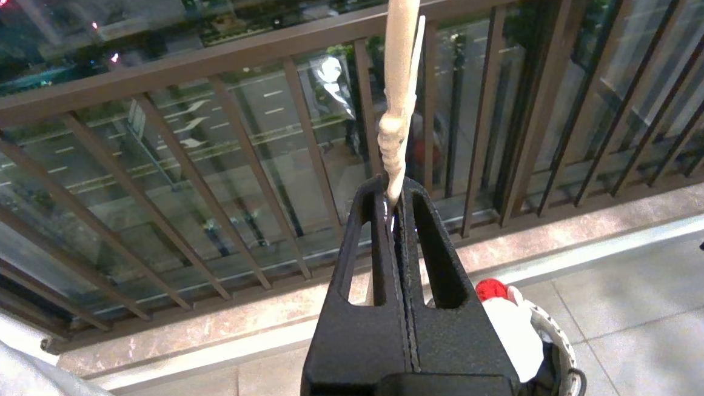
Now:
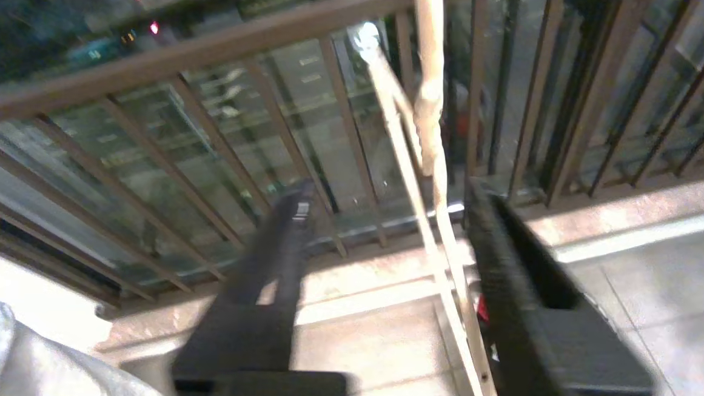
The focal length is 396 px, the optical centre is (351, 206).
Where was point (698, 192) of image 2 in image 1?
[632, 211]
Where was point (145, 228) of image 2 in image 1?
[106, 256]
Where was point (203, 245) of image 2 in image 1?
[165, 271]
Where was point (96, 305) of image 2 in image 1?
[43, 337]
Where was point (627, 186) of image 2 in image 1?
[571, 206]
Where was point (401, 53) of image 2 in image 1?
[361, 85]
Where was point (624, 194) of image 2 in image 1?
[569, 214]
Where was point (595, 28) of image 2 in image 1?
[532, 64]
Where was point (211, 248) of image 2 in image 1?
[173, 274]
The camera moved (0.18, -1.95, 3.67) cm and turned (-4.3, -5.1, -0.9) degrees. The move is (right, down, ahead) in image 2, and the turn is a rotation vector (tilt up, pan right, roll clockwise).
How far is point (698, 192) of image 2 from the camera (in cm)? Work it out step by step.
Match in image 1: (632, 211)
Lens distortion: too large to triangulate
Depth by eye ~ 115.7 cm
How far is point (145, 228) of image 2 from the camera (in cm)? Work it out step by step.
Match in image 1: (106, 256)
Lens distortion: small
Corrected for the turn = (106, 256) rotated by (4.3, 5.1, 0.9) degrees = (153, 221)
Parallax in x = 153 - 145 = 8 px, too small to triangulate
Depth by eye ~ 101.0 cm
